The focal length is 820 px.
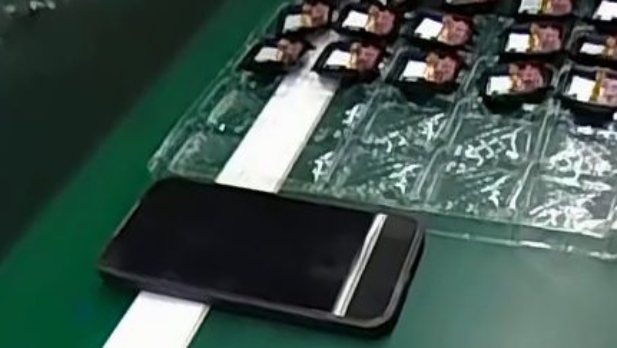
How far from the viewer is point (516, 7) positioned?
589 millimetres

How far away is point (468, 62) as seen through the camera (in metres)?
0.551

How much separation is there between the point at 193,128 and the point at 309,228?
0.452ft

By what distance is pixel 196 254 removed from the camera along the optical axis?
44.0 cm

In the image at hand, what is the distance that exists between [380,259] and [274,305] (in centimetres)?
5.9

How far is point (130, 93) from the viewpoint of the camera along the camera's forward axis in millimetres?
1091

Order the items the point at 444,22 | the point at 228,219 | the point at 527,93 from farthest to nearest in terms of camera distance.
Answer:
the point at 444,22, the point at 527,93, the point at 228,219

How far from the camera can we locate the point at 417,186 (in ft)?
1.534

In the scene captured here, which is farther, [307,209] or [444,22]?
[444,22]

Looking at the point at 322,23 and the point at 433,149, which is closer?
the point at 433,149

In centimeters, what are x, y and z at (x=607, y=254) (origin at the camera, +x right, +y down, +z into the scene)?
(15.4, 4.1, 41.1)

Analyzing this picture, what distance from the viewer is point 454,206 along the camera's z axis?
452 millimetres

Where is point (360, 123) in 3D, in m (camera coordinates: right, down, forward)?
(0.033, -0.032, 0.526)

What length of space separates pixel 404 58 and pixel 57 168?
65.2 centimetres

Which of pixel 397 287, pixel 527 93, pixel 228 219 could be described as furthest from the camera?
pixel 527 93

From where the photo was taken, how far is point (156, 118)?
1120mm

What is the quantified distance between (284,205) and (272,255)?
3.4 centimetres

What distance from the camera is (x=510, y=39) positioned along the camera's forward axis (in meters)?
0.557

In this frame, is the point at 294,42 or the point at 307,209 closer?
the point at 307,209

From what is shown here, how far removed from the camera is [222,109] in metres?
0.561

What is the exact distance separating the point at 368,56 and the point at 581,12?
0.158 meters

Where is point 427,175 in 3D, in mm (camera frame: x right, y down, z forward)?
(68, 1, 472)

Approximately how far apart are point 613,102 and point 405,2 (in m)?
0.193
